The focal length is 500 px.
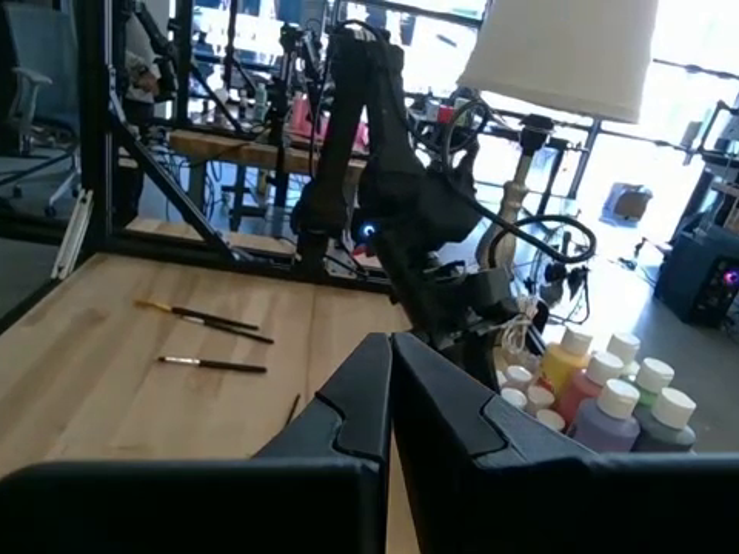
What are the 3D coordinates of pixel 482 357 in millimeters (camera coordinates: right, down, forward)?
(112, 80, 501)

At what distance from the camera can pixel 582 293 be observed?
3062mm

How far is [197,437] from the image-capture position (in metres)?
0.50

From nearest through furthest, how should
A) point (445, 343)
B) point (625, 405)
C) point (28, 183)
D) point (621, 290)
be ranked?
point (625, 405) < point (445, 343) < point (28, 183) < point (621, 290)

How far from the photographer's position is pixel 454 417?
6.8 cm

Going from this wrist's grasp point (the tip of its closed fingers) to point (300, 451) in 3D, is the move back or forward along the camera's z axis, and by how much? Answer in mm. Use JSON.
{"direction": "back", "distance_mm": 51}

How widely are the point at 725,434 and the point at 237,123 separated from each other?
2.42 meters

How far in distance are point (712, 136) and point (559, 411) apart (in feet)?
13.87

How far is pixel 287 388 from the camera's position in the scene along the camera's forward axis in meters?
0.60

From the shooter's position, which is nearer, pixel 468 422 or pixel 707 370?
pixel 468 422

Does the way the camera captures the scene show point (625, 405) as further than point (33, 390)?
No

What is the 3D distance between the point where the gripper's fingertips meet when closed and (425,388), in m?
0.03

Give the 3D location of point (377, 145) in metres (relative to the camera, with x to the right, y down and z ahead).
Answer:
(0.009, -0.140, 0.533)

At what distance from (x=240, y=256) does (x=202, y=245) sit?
77mm

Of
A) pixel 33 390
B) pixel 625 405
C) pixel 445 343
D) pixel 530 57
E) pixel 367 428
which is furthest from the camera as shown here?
pixel 530 57

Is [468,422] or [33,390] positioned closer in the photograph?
[468,422]

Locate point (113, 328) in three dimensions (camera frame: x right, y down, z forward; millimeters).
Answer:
(-334, 67, 638)

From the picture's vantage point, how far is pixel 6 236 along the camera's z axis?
0.81 meters

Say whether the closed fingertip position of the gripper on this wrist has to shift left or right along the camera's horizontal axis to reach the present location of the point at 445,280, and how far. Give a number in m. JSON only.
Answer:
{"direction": "right", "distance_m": 0.066}

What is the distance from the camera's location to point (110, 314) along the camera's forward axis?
66.2 cm

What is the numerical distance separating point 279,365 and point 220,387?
0.279ft

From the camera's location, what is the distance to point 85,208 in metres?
0.77

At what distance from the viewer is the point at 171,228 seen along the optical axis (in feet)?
3.03

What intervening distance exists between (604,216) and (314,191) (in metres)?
4.58

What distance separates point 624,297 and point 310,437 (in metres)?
3.90

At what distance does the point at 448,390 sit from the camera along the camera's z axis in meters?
0.08

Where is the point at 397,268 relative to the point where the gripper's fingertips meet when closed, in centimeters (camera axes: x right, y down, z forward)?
(2.1, -2.6, 38.9)
